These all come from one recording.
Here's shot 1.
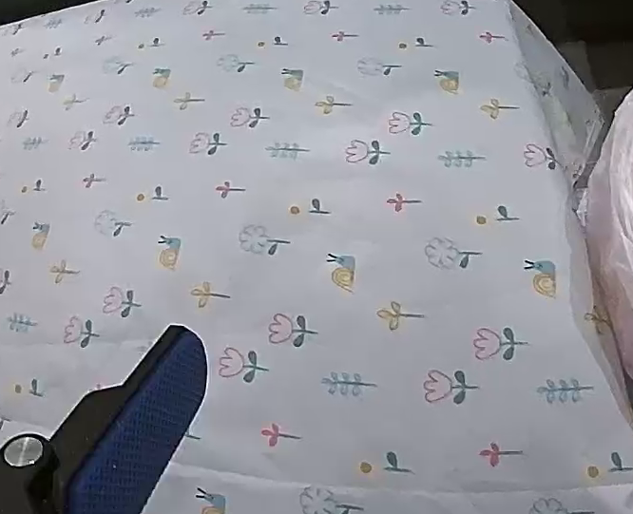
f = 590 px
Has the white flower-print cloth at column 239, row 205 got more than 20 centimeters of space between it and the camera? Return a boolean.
True
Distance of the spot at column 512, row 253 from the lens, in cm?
Somewhere near 27.6 centimeters.
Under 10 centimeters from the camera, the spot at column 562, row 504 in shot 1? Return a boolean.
False
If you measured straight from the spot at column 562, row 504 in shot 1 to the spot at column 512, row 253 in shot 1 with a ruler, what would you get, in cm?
12.5 centimeters
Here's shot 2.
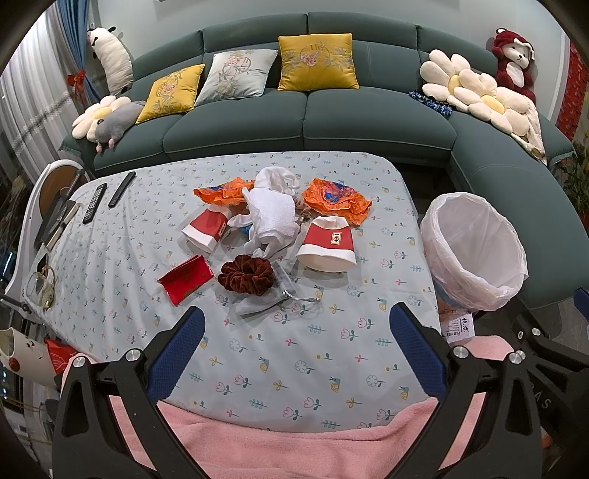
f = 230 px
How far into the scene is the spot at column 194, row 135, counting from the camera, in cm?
90.6 centimeters.
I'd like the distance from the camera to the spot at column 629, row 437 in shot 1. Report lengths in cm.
About 22.5 centimeters.
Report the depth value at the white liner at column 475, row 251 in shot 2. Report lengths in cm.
Around 44.6 centimeters.
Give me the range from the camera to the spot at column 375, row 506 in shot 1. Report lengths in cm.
Maybe 23.8 centimeters.
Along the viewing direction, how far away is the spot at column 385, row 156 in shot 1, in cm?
Close to 31.8 centimeters.
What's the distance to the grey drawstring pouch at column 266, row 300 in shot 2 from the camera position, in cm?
It's roughly 31.3 centimeters from the lens.
